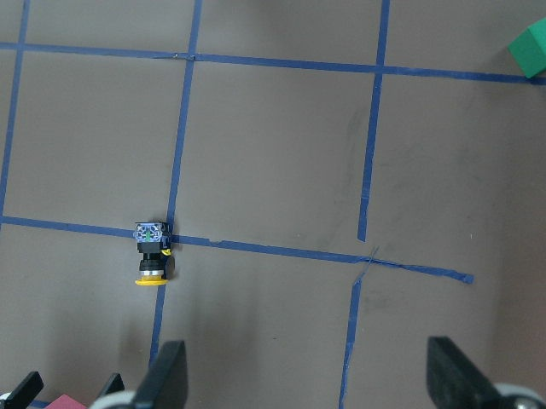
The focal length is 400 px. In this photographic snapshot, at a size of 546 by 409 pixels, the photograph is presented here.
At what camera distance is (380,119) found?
0.488 meters

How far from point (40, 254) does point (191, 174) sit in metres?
0.230

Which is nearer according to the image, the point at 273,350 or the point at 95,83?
the point at 273,350

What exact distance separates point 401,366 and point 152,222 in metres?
0.349

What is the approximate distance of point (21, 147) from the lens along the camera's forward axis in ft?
1.743

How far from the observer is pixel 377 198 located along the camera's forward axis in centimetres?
48.6

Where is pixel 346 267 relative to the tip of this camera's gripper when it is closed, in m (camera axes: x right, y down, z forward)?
(0.077, 0.019, 0.326)

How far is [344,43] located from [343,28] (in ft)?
0.064

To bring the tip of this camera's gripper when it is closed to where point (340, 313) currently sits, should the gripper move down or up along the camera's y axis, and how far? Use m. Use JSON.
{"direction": "down", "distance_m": 0.074}

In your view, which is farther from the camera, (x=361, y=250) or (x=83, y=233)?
(x=83, y=233)

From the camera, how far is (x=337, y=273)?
48.8 cm

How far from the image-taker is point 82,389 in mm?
514

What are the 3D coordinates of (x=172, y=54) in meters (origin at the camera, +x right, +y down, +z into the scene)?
(-0.132, -0.198, 0.515)

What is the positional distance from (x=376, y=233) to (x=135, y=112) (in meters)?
0.346

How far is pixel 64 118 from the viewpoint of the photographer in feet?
1.728

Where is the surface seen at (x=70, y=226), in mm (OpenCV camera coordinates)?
(-269, 27, 522)

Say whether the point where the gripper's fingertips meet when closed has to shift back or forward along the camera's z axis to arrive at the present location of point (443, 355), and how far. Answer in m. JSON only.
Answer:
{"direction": "back", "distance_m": 0.029}

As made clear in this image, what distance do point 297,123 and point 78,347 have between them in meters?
0.406

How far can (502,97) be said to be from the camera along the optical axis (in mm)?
475

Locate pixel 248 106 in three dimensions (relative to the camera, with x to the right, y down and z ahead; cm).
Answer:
(-3.2, -12.7, 50.4)

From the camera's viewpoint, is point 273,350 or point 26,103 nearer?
point 273,350

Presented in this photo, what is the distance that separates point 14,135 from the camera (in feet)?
1.748

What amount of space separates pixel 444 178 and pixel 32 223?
0.532 meters

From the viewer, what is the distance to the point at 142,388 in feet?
0.371

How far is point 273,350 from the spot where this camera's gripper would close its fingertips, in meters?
0.354
